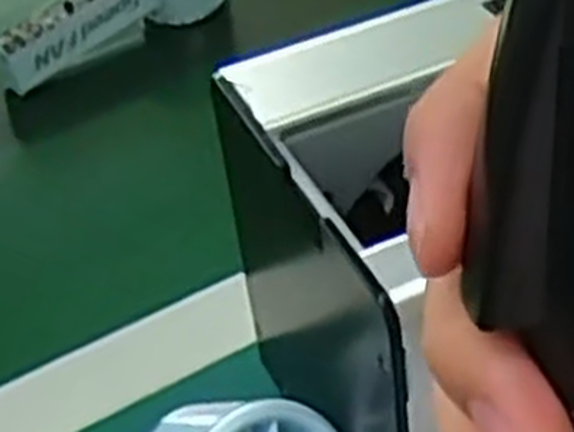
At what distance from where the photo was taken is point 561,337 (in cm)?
16.2

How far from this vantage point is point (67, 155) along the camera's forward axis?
26.46 inches

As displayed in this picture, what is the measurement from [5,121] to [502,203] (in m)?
0.538

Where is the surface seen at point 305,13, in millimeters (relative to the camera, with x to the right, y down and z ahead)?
(12, -134, 760)

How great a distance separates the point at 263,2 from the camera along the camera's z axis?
2.432 feet

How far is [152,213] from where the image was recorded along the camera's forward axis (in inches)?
27.57

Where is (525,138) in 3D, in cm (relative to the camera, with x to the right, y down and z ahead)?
(3.2, -1.0, 15.3)

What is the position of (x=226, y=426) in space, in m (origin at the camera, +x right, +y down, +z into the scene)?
(-0.018, 0.063, 0.353)

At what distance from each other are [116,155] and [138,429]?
26.5cm

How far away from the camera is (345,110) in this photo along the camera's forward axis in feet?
1.140

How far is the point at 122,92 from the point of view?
687 mm

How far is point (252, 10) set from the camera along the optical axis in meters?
0.733

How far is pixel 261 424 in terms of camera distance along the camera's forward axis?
356mm

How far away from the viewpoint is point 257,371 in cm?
45.5
